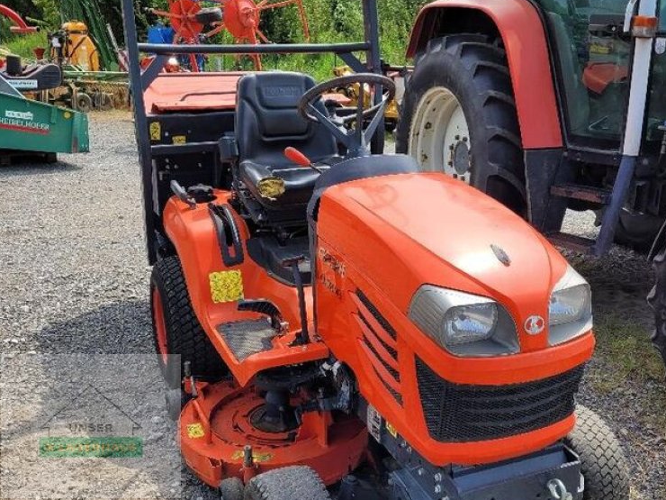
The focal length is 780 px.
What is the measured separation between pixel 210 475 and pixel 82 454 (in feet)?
2.04

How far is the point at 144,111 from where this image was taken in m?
3.31

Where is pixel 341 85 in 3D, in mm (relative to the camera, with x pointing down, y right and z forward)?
(-521, 27, 2480)

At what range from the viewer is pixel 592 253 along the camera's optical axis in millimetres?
3403

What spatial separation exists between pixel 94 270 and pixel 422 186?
3163mm

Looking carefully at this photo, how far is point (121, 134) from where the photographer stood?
34.5 ft

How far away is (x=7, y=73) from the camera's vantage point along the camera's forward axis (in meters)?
9.59

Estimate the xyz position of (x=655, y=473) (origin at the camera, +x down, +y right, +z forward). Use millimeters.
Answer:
(757, 1094, 2650)

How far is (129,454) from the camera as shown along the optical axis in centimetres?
281

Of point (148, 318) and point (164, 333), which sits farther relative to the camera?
point (148, 318)

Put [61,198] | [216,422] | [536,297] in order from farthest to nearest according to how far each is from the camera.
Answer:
[61,198], [216,422], [536,297]

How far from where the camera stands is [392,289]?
1821mm

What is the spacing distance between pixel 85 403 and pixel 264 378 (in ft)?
3.75

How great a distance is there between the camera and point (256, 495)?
2006 mm

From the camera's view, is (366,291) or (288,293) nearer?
(366,291)

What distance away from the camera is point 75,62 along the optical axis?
45.7 ft

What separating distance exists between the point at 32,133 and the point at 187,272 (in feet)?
18.7

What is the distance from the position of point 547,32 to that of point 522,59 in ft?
0.79

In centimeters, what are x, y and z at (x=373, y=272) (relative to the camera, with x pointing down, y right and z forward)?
(5, 10, 191)

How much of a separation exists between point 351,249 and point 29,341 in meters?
2.33

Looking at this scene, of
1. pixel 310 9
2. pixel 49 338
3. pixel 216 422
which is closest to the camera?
pixel 216 422

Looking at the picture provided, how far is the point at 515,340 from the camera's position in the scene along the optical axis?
1691mm

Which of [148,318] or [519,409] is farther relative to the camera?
[148,318]
